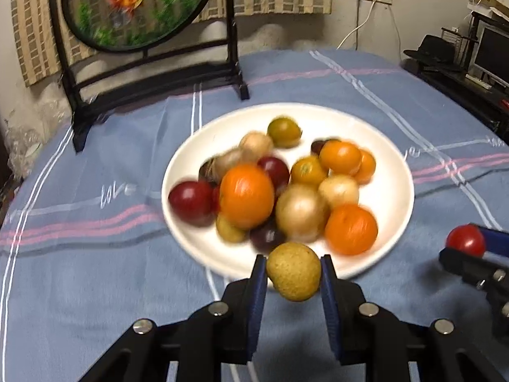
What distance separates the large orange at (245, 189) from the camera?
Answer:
17.7cm from the camera.
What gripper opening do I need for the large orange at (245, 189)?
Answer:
4.1cm or so.
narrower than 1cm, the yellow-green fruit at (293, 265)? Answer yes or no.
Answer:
no
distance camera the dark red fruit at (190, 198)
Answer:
19.4cm from the camera.
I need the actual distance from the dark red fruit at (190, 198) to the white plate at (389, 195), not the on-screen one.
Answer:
Roughly 19.2cm in a straight line.
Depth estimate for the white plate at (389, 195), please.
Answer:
Around 25.0cm.
